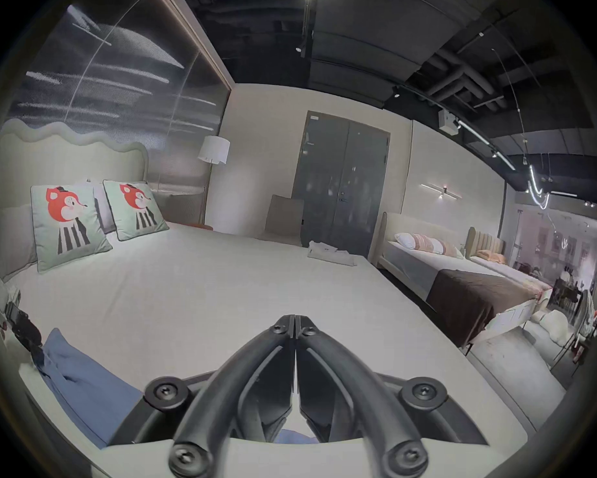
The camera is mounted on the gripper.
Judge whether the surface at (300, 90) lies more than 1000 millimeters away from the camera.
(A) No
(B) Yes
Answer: B
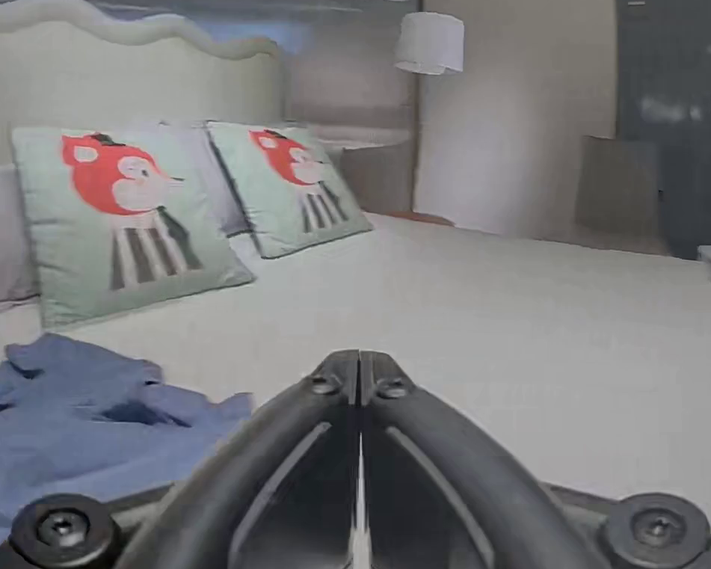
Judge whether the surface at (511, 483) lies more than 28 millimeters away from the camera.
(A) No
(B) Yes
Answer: B
